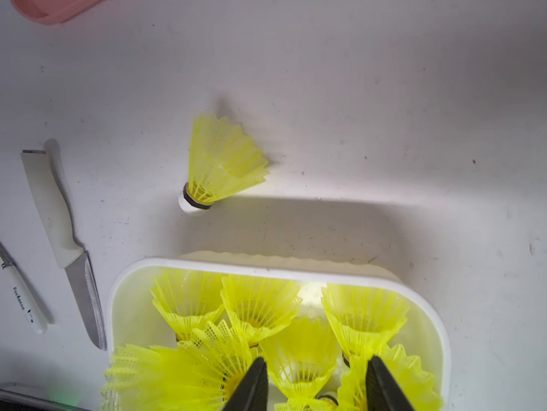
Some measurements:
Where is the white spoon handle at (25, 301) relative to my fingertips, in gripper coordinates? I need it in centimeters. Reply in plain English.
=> The hand-frame displacement from the fingertips to the white spoon handle at (25, 301) is 30.9 cm to the left, 10.1 cm down and 14.5 cm forward.
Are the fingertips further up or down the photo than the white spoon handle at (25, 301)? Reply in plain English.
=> In the photo, the fingertips appear further down.
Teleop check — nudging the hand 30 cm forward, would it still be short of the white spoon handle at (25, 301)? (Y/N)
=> N
